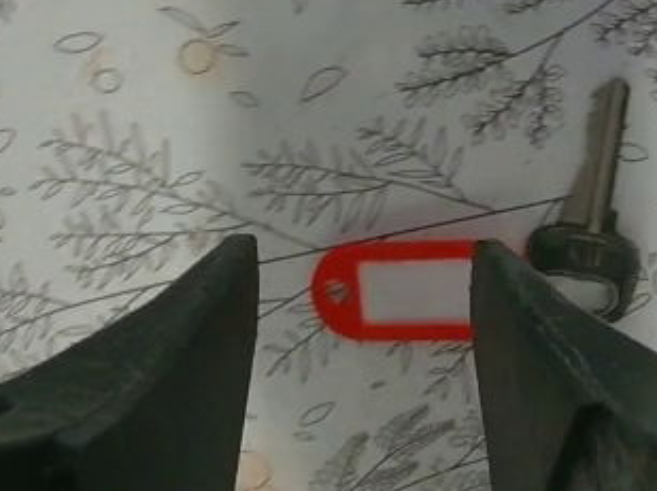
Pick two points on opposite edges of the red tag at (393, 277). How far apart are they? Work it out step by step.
Real span: about 2.2 cm
Opposite edges: (393, 243), (393, 341)
Span in pixels = 341 - 243 = 98 px
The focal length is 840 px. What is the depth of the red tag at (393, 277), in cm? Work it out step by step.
Distance = focal length * real span / span in pixels = 840 * 2.2 / 98 = 18.9 cm
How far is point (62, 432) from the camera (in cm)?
6.5
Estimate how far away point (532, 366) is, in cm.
9.3
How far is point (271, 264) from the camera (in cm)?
19.0
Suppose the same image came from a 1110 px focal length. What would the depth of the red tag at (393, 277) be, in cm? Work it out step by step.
Distance = focal length * real span / span in pixels = 1110 * 2.2 / 98 = 24.9 cm
